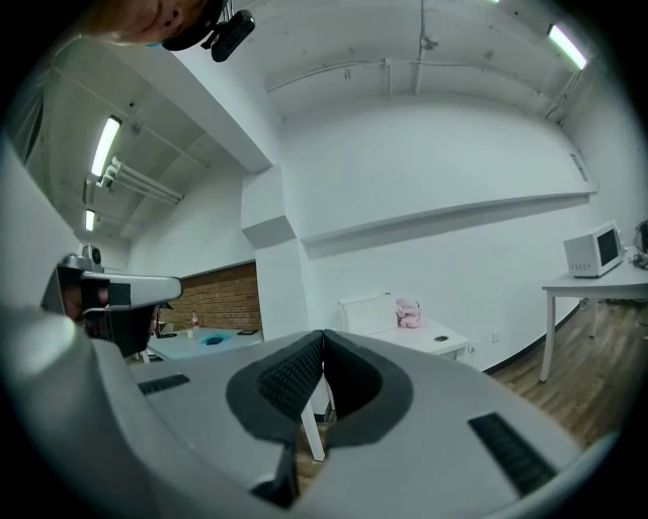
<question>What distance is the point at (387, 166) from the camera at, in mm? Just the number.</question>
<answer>1063</answer>
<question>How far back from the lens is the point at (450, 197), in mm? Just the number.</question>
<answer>902</answer>
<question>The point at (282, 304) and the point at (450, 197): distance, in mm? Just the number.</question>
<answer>1478</answer>
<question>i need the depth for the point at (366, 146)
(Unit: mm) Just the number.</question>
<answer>1141</answer>
